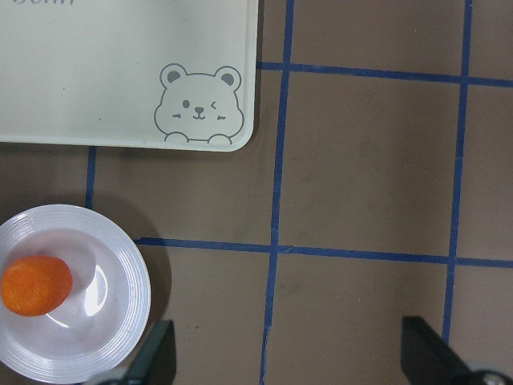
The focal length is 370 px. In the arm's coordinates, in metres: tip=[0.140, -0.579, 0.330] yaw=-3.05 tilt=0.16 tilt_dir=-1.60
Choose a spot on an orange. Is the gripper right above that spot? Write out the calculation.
Orange: pixel (36, 281)
Spot straight below the gripper: (264, 248)
Gap right in the picture ≈ -0.263 m
Gap up in the picture ≈ -0.025 m
Picture right, in the arm's axes = (cos(yaw), sin(yaw)) = (cos(-3.05), sin(-3.05)) = (-0.996, -0.091)
Picture up, in the arm's axes = (-sin(yaw), cos(yaw)) = (0.091, -0.996)
Move = gap right × picture right + gap up × picture up = -0.263 × (-0.996, -0.091) + (-0.025) × (0.091, -0.996) = (0.260, 0.049) m
Goal = tip + move = (0.140, -0.579) + (0.260, 0.049) = (0.400, -0.530) m
Distance to move = √(0.260² + 0.049²) = 0.265 m
Lined up (within 0.02 m)? 0.265 ≥ 0.02, so no
